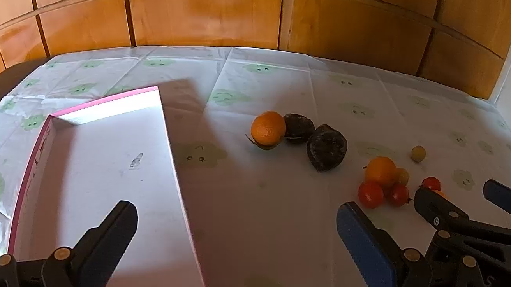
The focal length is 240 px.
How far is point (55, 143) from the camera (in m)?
0.274
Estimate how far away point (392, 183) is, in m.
0.220
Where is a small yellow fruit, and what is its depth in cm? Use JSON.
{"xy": [418, 153], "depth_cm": 26.8}
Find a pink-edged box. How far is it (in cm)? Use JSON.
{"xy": [101, 153], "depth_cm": 26.3}
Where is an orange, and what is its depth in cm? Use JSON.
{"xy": [267, 126], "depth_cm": 26.2}
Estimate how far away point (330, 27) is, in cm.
47.2
